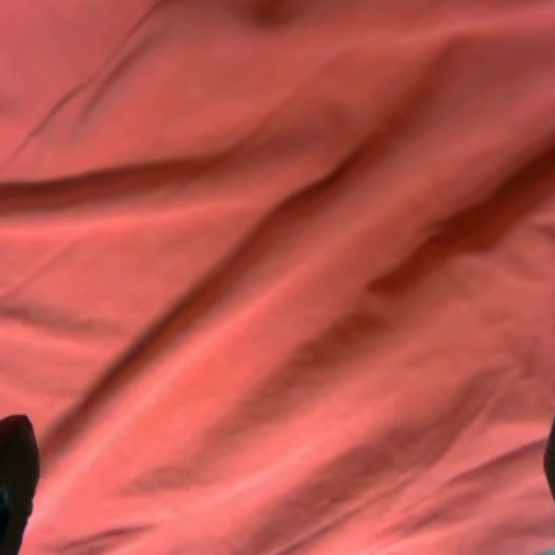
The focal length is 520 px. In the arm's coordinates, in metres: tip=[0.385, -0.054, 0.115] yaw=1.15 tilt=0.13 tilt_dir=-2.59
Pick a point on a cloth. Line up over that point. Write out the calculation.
Cloth: at (279, 228)
Going straight down, the gripper lands at: (321, 243)
Gap right in the picture ≈ -0.017 m
Gap up in the picture ≈ 0.006 m
Picture right, in the arm's axes = (cos(yaw), sin(yaw)) = (cos(1.15), sin(1.15)) = (0.408, 0.913)
Picture up, in the arm's axes = (-sin(yaw), cos(yaw)) = (-0.913, 0.408)
Move = gap right · picture right + gap up · picture up = -0.017 · (0.408, 0.913) + 0.006 · (-0.913, 0.408) = (-0.012, -0.013) m
New position = tip + move = (0.385, -0.054) + (-0.012, -0.013) = (0.373, -0.067) m
Length of the move = √((-0.012)² + (-0.013)²) = 0.018 m
Lined up to begin with (within 0.02 m)? 0.018 < 0.02, so yes
